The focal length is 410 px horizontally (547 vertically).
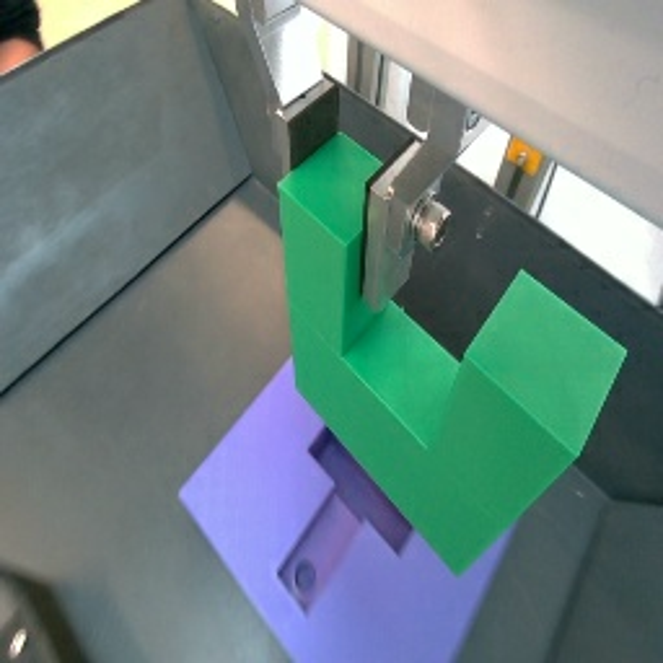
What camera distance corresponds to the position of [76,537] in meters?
0.385

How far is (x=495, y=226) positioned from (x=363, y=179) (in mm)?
285

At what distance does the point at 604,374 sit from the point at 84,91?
0.572 m

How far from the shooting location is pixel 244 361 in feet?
1.538

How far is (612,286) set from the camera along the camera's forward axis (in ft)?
1.067

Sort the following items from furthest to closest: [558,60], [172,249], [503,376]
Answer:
[172,249], [503,376], [558,60]

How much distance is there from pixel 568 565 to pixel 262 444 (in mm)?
302

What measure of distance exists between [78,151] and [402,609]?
0.511 metres

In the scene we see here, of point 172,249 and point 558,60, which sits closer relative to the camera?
point 558,60

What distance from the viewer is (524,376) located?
0.104 m

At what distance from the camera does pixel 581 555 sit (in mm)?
384

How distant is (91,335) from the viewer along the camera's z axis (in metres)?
0.481

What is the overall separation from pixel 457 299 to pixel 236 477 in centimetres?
27.1

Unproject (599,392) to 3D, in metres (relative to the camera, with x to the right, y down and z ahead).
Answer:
(0.071, 0.012, 0.103)

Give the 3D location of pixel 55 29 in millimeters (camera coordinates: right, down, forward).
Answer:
(-462, -390, 690)

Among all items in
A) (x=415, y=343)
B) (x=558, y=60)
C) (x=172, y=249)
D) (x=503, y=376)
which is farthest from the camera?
(x=172, y=249)

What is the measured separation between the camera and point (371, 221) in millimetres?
122

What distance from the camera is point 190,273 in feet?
1.711

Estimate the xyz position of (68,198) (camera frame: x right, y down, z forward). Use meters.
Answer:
(-0.303, -0.119, 0.475)

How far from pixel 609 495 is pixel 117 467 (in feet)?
1.649

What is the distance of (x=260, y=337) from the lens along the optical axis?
1.581ft

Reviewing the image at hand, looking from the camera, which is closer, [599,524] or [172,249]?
[599,524]
